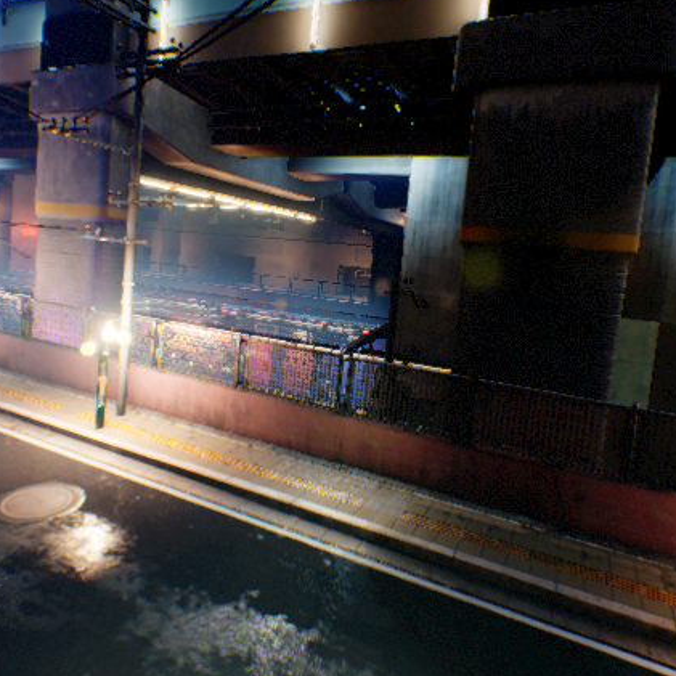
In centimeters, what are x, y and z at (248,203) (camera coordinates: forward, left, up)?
(2387, 431, 649)

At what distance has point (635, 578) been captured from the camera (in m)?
7.82

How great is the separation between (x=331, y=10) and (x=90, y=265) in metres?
10.1

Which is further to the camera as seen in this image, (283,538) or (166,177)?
(166,177)

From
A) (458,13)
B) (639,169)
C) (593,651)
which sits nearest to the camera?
(593,651)

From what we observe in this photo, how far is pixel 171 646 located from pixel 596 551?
6.41 m

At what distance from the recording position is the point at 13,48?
17.1 m

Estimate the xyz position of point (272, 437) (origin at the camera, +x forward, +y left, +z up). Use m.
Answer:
(11.36, 1.45, -2.11)

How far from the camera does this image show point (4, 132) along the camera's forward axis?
900 inches

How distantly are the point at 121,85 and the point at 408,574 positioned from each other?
1466 centimetres

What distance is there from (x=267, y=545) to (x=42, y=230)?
13.6m

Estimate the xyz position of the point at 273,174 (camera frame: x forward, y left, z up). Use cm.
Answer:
(2202, 286, 728)

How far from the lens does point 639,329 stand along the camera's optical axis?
18020 millimetres

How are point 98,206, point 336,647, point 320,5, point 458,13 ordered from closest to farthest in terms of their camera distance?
point 336,647 → point 458,13 → point 320,5 → point 98,206

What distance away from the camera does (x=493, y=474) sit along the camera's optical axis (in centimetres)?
946

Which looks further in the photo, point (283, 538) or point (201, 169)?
point (201, 169)

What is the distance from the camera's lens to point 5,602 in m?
6.26

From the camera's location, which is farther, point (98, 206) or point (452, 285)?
point (452, 285)

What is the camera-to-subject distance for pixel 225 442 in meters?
11.3

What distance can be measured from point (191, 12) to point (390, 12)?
608 centimetres

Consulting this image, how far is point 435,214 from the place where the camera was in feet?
67.0

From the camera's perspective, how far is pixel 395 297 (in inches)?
474

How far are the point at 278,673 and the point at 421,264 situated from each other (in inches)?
670
